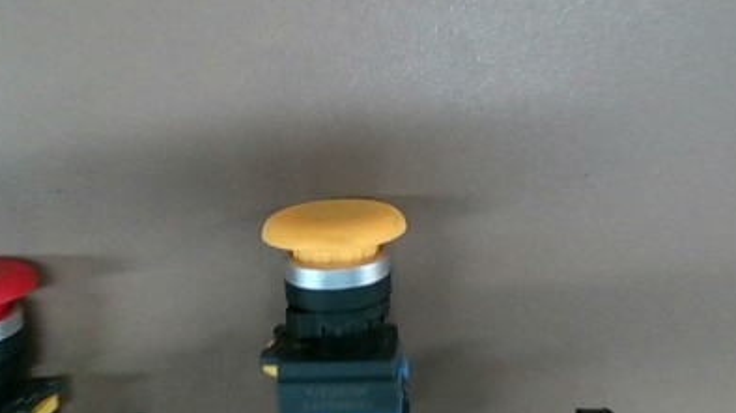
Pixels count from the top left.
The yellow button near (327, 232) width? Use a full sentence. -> The width across the yellow button near (327, 232) works out to 20 mm.
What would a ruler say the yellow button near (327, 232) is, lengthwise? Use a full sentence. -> The actual length of the yellow button near (327, 232) is close to 38 mm.
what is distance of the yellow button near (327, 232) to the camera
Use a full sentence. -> Measured from the camera, the yellow button near (327, 232) is 193 mm away.
